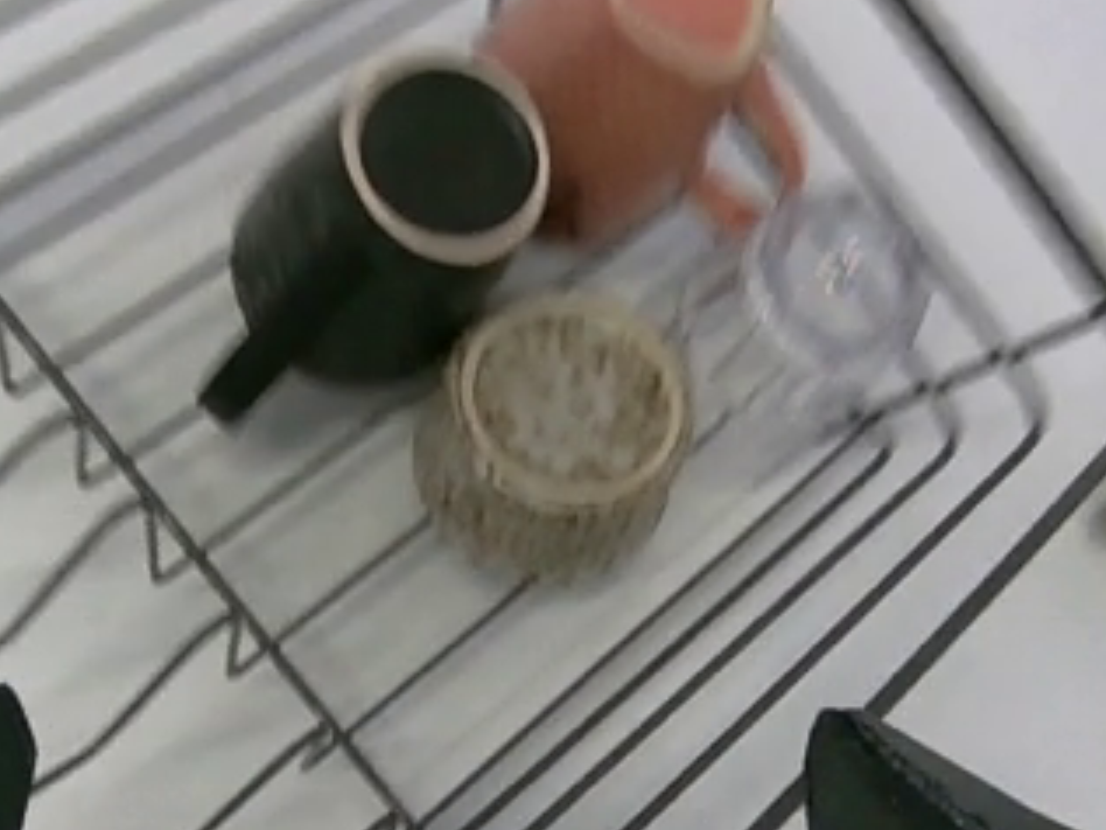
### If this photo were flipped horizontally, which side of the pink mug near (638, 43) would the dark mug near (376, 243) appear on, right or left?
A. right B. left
A. right

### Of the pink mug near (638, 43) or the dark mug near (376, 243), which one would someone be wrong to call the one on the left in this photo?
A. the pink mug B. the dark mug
A. the pink mug

